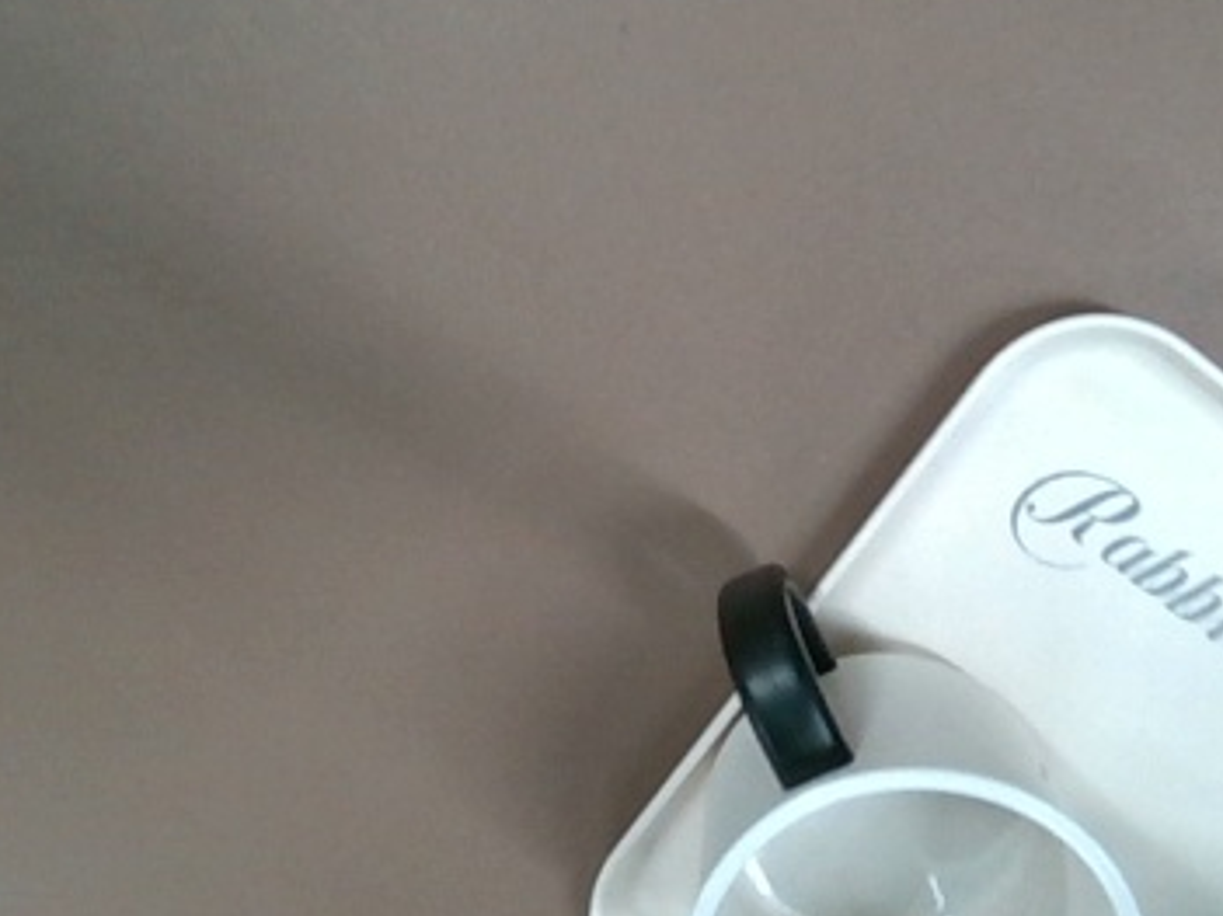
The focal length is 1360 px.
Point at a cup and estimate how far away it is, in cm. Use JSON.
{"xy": [900, 872], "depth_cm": 35.5}
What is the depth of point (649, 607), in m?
0.345
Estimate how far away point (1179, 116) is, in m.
0.318
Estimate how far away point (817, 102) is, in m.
0.317
